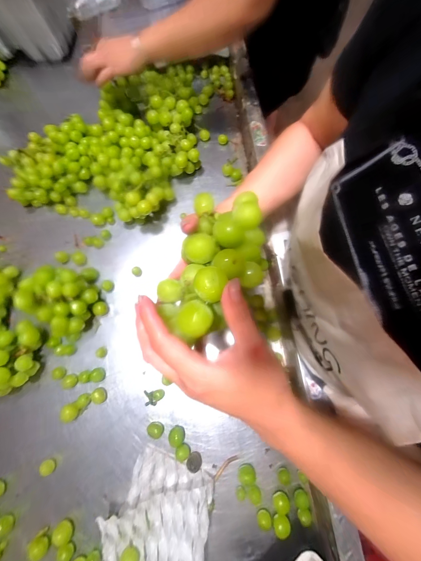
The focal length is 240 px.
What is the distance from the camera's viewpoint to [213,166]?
1.823 ft

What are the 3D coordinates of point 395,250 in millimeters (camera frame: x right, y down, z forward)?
(127, -23, 159)

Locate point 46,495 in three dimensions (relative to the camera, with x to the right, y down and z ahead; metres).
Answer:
(-0.278, 0.358, 0.444)

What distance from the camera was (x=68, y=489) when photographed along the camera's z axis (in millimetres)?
445

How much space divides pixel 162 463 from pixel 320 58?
3.422 feet

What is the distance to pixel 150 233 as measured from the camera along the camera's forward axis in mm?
534

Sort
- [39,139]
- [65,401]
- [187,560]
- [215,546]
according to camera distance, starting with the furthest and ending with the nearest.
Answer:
[39,139] → [65,401] → [215,546] → [187,560]

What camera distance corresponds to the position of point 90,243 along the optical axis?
20.61 inches

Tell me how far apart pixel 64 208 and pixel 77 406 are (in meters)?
0.44

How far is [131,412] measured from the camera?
0.46 m

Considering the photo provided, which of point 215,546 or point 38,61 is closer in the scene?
point 215,546

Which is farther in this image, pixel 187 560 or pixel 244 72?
pixel 244 72

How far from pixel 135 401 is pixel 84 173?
529 millimetres

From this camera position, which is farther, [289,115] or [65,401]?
[289,115]

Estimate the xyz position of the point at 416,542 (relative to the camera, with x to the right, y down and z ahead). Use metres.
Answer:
(0.150, 0.188, 0.189)

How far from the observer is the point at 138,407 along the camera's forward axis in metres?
0.46

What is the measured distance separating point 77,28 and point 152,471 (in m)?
1.11

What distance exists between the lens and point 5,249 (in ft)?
1.84

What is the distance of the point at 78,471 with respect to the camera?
0.45m

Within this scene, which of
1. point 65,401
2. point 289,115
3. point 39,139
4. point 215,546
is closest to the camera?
point 215,546

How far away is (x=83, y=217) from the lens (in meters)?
0.56

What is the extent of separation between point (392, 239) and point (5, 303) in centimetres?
67.0

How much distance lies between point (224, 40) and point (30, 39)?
0.55 m
